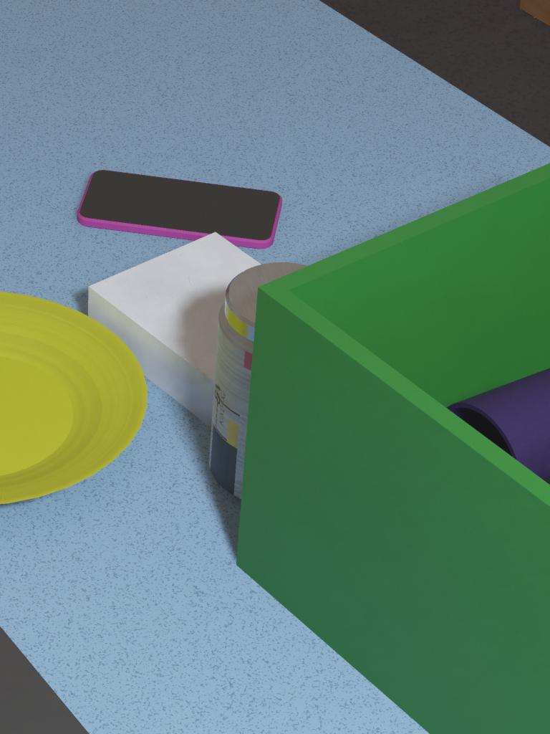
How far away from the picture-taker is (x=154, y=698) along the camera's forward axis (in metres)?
1.35

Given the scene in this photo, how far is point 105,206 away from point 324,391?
1.656 feet

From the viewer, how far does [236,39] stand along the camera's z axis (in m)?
2.00

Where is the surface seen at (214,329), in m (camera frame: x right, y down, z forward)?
(-0.043, -0.027, 1.580)

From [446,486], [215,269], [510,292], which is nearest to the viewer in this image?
[446,486]

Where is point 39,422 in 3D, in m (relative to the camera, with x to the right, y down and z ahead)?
(-0.162, 0.038, 1.543)

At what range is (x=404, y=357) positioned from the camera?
4.691 ft

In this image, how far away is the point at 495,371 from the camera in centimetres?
150.9

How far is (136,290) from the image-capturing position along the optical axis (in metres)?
1.61

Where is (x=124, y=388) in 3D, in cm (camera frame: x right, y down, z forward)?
(-10.4, 1.5, 155.7)

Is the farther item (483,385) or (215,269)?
(215,269)

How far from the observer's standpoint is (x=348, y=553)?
4.396 ft

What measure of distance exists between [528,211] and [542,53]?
2465 millimetres

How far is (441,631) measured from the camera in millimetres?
1293

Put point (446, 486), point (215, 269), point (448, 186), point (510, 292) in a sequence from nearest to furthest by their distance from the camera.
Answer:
1. point (446, 486)
2. point (510, 292)
3. point (215, 269)
4. point (448, 186)

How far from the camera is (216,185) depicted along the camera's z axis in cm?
179.2

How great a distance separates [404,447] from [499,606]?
10.3 centimetres

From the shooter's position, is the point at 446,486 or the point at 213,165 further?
the point at 213,165

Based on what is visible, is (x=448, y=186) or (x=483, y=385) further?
(x=448, y=186)

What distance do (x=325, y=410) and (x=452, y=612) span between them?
0.14 m

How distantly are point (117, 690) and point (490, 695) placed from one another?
23.1 cm

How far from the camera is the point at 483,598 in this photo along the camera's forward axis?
4.098 feet

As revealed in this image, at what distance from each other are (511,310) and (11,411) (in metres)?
0.35
